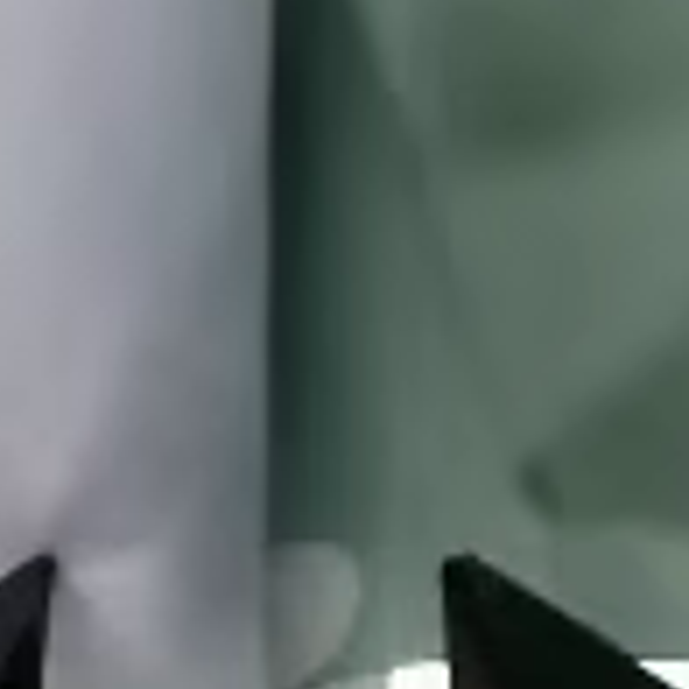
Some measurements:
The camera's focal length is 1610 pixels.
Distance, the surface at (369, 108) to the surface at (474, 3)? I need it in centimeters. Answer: Around 1.7 cm, point to point.
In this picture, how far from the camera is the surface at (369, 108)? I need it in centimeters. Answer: The surface at (369, 108) sits about 16.7 cm away.
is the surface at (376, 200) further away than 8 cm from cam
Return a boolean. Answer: True
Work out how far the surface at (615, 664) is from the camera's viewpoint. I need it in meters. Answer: Approximately 0.162 m.
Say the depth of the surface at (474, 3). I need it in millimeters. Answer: 156 mm.
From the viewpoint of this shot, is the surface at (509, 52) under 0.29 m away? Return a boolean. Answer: True
